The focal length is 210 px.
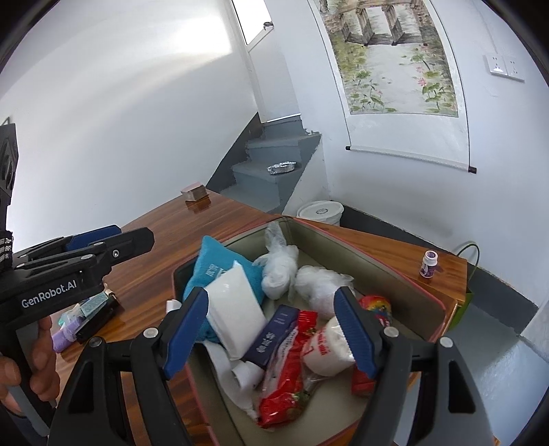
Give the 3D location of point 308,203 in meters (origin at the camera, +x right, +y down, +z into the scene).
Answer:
(0.283, -0.231, 1.536)

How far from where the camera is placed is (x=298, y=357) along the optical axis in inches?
5.71

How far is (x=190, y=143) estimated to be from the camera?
178.8 centimetres

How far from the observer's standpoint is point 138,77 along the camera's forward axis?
4.103 feet

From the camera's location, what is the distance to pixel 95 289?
0.075m

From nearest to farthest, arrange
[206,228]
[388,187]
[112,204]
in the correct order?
1. [206,228]
2. [388,187]
3. [112,204]

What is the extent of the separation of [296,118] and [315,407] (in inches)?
71.00

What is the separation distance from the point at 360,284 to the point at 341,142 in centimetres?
124.6

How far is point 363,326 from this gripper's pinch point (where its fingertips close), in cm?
6.6

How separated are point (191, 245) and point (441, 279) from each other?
0.726 meters

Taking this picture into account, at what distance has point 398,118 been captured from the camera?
2.531 ft

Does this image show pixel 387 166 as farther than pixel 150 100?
No

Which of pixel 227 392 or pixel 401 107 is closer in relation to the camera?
pixel 227 392

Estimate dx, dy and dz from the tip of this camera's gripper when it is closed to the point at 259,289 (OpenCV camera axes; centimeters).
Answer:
(-1.3, 2.6, 10.8)

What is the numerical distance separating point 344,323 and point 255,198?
170.1 centimetres

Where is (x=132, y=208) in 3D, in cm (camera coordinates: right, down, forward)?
(-130.6, -24.8, 169.1)

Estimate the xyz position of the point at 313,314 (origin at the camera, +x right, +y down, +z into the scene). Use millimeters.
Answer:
(40, 74, 182)

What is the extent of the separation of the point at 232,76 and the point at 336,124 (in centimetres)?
134.1

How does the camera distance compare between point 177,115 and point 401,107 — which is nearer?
point 401,107

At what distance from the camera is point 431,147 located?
2.265 ft

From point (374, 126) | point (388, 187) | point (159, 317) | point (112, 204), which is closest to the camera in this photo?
point (159, 317)

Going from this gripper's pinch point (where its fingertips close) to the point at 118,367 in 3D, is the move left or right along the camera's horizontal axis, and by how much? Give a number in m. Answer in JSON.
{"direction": "left", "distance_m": 0.062}

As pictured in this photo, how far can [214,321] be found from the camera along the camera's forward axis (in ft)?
0.521

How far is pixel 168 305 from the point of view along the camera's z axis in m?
0.189

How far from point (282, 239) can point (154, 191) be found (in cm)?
192.9

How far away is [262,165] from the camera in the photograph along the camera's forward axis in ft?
5.743

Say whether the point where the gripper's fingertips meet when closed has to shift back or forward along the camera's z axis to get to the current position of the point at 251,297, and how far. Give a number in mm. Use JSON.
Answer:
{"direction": "forward", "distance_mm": 57}
